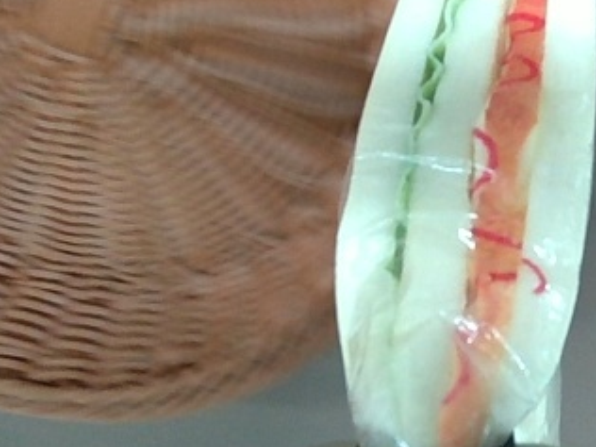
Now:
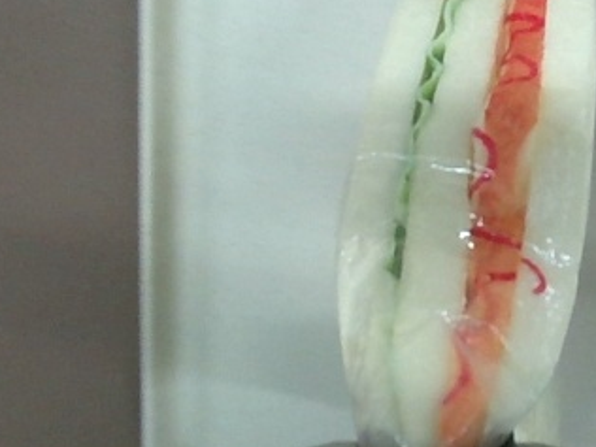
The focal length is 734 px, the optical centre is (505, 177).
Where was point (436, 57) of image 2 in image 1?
moved
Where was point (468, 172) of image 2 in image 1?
moved
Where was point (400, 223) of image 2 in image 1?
moved
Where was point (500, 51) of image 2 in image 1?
moved
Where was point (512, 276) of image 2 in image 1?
moved
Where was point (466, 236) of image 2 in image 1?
moved
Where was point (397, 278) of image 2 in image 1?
moved
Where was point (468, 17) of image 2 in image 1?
moved
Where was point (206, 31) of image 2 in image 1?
out of view
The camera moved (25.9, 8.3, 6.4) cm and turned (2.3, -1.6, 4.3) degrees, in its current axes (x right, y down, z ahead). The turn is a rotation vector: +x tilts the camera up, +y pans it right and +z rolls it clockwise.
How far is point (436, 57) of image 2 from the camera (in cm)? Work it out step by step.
In image 1: it moved, so can't triangulate
Depth: about 15.6 cm
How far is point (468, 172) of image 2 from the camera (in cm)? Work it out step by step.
In image 1: it moved, so can't triangulate
Depth: about 14.2 cm
